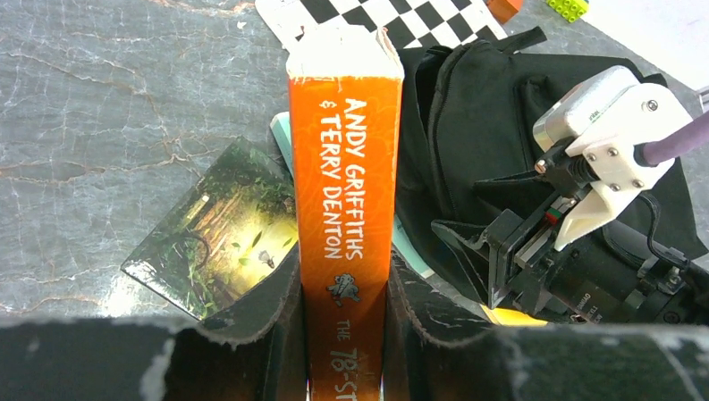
<question>So how far away from us is pixel <368, 307> in this picture?
(A) 6.1 in
(B) 4.2 in
(C) 2.0 in
(D) 2.8 in</question>
<answer>B</answer>
<question>Of pixel <213, 92> and pixel <357, 147>, which lies nearer to the camera?
(A) pixel <357, 147>
(B) pixel <213, 92></question>
<answer>A</answer>
<question>Give me the depth of pixel <42, 2>.
(A) 12.9 in
(B) 25.2 in</question>
<answer>A</answer>
<question>What is the depth value of pixel <684, 382>?
(A) 1.2 in
(B) 0.4 in
(C) 0.6 in
(D) 0.8 in</question>
<answer>A</answer>
<question>Estimate, in the real 3D scene, the distance from pixel <368, 307> to pixel <357, 147>.
(A) 1.8 in
(B) 3.4 in</question>
<answer>A</answer>
<question>Give me the depth of pixel <388, 162>.
(A) 5.8 in
(B) 3.4 in</question>
<answer>B</answer>
